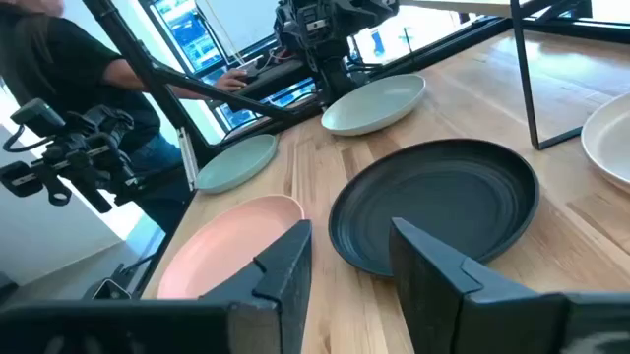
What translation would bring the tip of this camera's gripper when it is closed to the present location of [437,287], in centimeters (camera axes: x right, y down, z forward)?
(1.5, 0.5, -4.0)

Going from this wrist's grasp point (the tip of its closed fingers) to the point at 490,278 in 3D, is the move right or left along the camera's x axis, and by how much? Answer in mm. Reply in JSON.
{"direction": "right", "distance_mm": 24}

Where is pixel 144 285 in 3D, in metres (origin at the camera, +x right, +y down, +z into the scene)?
(-0.254, 0.155, 0.453)

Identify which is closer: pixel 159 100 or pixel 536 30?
pixel 536 30

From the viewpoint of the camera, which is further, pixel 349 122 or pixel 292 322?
pixel 349 122

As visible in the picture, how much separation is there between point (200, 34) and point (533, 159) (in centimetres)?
362.9

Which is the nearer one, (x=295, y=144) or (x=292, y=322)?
(x=292, y=322)

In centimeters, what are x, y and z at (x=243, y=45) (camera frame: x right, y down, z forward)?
(-77.3, -130.9, 315.5)

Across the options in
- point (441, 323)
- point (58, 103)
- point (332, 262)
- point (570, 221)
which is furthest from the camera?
point (58, 103)

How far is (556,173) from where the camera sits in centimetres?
29.9

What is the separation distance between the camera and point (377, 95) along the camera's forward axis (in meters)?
0.65

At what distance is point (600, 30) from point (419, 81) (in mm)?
256

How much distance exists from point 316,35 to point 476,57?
0.32 m

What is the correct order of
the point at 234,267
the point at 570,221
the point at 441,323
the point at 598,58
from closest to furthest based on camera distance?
1. the point at 441,323
2. the point at 570,221
3. the point at 234,267
4. the point at 598,58

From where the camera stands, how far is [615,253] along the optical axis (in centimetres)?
22.1

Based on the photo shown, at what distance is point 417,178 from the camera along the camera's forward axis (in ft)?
1.22

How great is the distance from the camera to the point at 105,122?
2.580ft

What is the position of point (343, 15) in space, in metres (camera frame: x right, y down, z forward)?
(0.035, -0.262, 0.514)

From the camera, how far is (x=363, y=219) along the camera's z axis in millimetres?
355

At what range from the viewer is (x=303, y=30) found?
0.51 m

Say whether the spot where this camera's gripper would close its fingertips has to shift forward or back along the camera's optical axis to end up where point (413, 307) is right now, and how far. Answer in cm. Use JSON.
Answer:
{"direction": "back", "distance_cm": 2.6}

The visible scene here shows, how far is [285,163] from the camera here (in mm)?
587

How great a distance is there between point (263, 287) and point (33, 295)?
383.4 cm

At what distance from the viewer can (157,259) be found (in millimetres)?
499

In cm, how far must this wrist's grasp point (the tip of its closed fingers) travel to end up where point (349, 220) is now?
24.8

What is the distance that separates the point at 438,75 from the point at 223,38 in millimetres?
3073

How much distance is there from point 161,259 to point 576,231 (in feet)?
1.70
